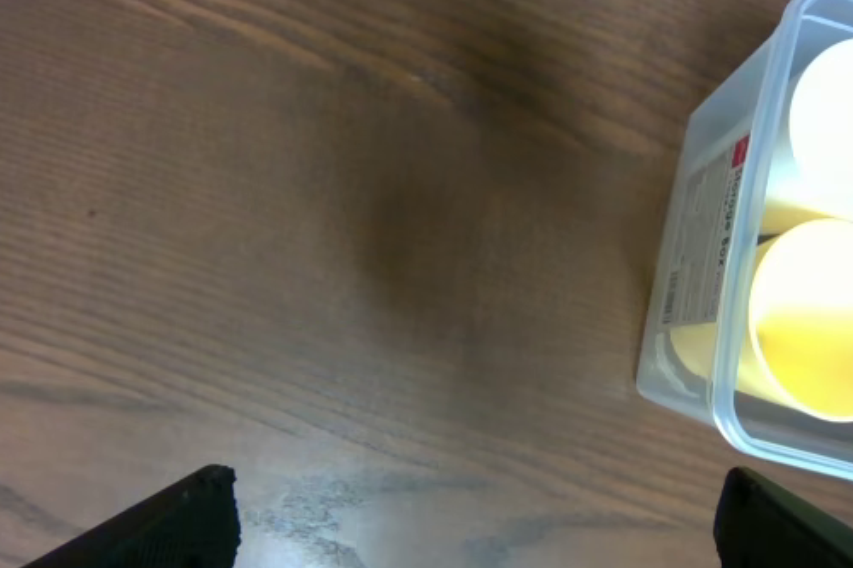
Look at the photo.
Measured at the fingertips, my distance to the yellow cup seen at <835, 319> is 9 in.
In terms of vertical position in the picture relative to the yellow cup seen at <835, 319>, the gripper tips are further down.
